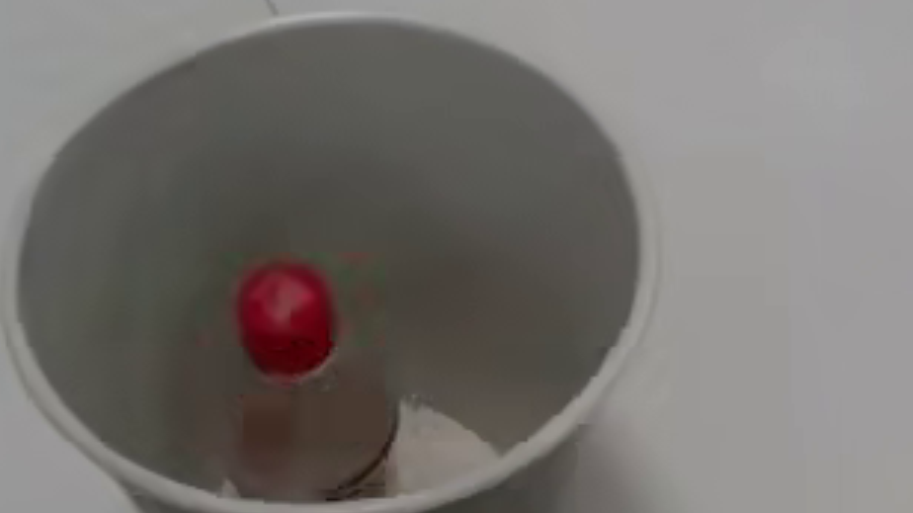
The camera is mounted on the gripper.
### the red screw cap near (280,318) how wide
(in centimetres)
2.9

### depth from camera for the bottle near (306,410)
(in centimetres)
37.3

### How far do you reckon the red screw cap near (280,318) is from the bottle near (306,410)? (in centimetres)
3.6

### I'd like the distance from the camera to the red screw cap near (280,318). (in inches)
13.8

